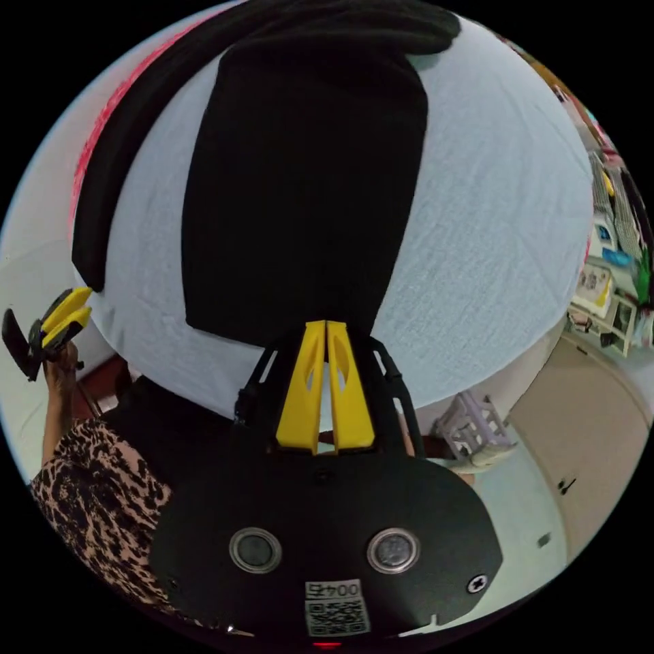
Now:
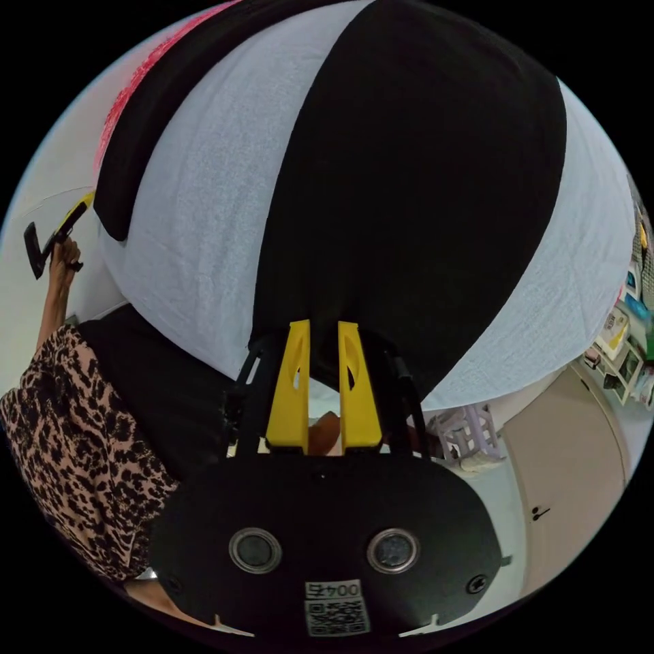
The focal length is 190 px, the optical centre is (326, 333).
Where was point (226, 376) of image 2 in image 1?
[206, 408]
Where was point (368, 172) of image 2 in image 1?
[271, 204]
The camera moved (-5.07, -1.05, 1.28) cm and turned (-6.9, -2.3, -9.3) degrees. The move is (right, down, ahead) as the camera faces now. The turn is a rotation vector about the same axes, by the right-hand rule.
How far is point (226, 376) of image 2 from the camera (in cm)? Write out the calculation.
Match in image 1: (206, 408)
Lens distortion: too large to triangulate
Depth by eye ~ 31.4 cm
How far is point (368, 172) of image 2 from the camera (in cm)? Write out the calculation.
Match in image 1: (271, 204)
Lens distortion: too large to triangulate
Depth by eye ~ 10.5 cm
